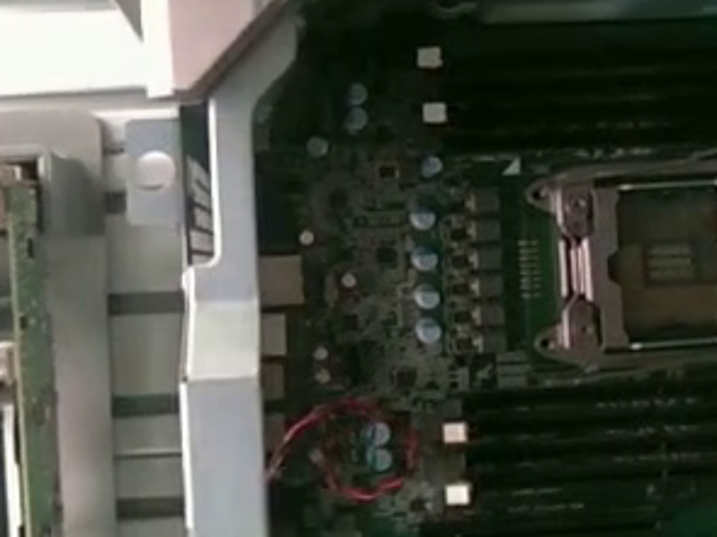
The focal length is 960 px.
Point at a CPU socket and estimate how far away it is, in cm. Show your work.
Pixel: (672, 246)
Endpoints: (660, 163), (670, 362)
Size in pixels = √((670 − 660)² + (362 − 163)²) = 199 px
Actual size ≈ 7.4 cm
Depth = focal length × actual size ÷ size in pixels = 960 × 7.4 ÷ 199 = 35.7 cm
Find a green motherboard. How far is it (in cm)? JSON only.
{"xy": [618, 278], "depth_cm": 35.4}
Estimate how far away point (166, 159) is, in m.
0.222
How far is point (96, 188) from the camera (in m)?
0.371
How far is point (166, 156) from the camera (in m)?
0.222
